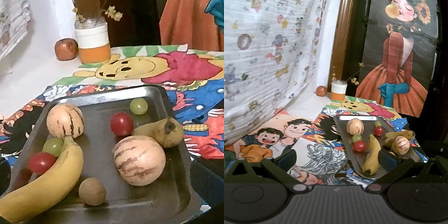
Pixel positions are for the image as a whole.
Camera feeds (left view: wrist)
Distance of the white-and-orange jar located at column 92, row 44 from the lens?
0.671 m
What's the striped tan melon located at column 139, row 160's width?
0.049 m
Depth of the small round brown fruit located at column 92, row 191 from the viewer?
0.257 m
